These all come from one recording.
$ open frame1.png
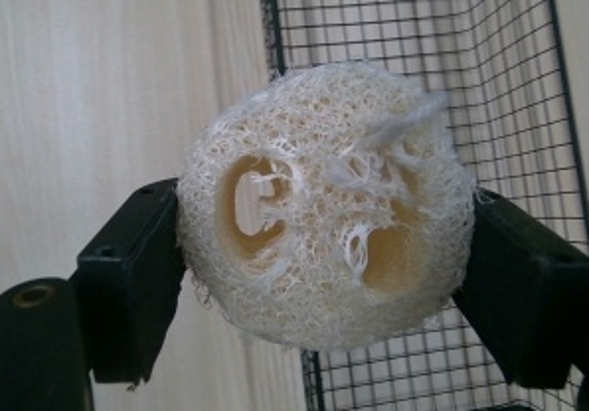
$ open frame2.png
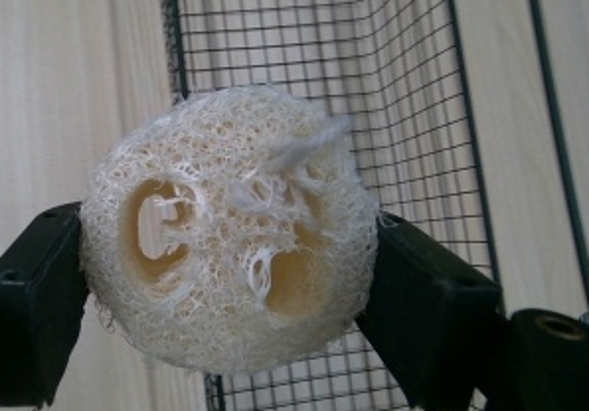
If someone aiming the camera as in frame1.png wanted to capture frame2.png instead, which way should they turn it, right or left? Right.
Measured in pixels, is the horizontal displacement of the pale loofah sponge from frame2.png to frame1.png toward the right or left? Right.
